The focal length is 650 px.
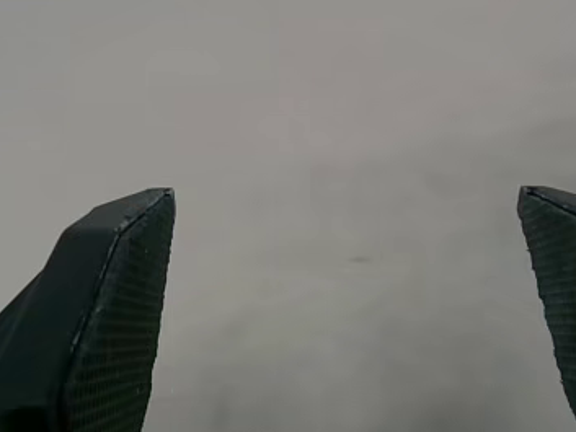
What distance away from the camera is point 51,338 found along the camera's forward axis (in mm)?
65

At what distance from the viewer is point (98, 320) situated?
68mm

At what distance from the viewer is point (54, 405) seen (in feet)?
0.197

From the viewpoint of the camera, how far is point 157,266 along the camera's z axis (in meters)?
0.092

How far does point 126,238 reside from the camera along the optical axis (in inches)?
3.10

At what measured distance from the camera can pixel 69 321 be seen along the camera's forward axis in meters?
0.066

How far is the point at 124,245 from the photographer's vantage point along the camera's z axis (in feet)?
0.255

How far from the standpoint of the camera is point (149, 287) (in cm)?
8.6
